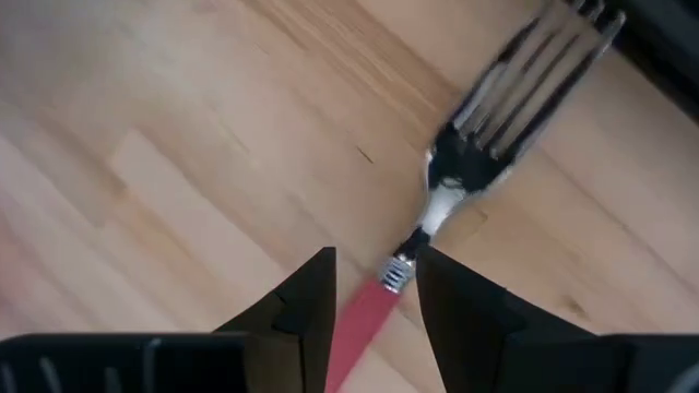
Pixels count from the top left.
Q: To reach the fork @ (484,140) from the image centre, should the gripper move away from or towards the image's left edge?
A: away from
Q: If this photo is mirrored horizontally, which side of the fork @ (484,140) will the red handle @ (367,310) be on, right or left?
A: right
